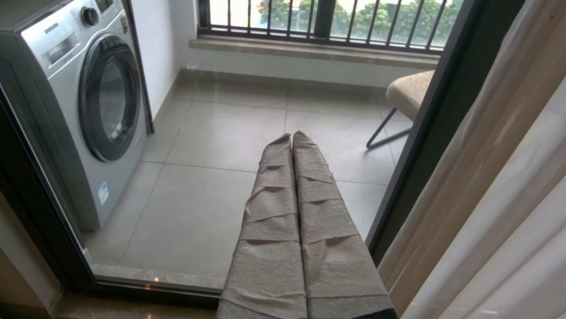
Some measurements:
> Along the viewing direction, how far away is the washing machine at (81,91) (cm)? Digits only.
106.5
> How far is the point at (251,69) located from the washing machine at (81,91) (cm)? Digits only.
125.9
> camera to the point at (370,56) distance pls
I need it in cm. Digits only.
213.8
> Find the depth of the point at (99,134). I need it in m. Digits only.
1.184
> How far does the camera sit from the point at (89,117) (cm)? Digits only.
111.5
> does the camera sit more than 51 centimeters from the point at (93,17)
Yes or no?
yes
